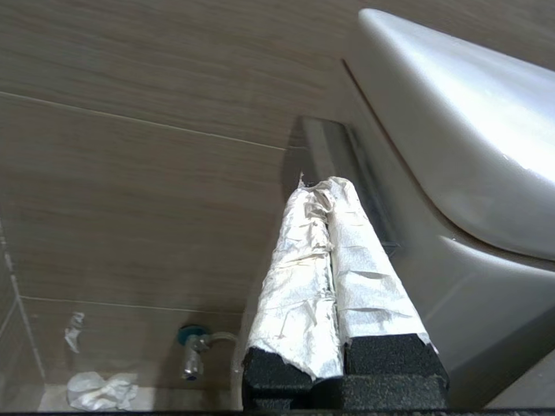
range to the point at (122, 238) ... 46.2 centimeters
the point at (465, 268) depth (from camera) ... 13.1 centimeters
nearest to cam (the point at (77, 283)|the point at (108, 143)) ... the point at (108, 143)
the point at (143, 226) camera depth ... 45.4 centimeters
the point at (187, 88) depth value ... 35.1 centimeters
the point at (276, 48) distance from lens ... 33.9 centimeters
line length the point at (143, 226) to the point at (77, 283) ... 14.1 centimeters
